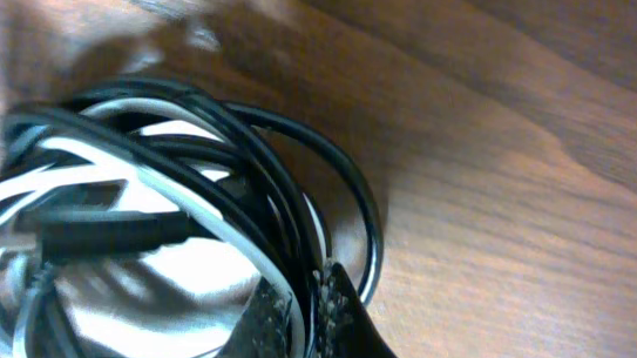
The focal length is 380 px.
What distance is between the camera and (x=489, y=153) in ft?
0.327

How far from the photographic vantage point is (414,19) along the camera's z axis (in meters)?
0.084

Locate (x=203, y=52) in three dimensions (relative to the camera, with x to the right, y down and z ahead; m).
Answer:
(-0.027, -0.029, 0.086)

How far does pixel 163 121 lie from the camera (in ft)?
0.288

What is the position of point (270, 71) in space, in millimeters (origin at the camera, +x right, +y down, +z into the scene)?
(-11, -25, 88)

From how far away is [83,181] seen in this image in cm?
8.8

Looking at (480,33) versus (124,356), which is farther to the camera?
(124,356)

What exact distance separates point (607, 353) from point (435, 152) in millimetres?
101

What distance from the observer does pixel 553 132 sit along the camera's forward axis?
0.319 feet

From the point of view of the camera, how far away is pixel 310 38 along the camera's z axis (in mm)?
85

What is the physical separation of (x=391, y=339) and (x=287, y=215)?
0.067 metres

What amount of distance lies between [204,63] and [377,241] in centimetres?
6.4

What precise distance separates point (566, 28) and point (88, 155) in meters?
0.110

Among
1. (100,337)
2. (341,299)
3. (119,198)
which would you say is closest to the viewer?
(341,299)

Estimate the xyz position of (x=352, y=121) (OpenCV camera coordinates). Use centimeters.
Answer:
(0.8, -1.4, 9.5)

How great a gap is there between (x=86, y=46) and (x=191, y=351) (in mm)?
101

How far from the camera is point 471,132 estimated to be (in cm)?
9.7

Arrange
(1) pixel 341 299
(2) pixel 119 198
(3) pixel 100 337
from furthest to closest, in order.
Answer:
(3) pixel 100 337 → (2) pixel 119 198 → (1) pixel 341 299

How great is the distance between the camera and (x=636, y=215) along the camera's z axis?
10.9cm

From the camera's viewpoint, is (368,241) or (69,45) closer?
(69,45)

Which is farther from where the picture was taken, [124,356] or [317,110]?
[124,356]

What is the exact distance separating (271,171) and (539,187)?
0.071 metres

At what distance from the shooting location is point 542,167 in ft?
0.334
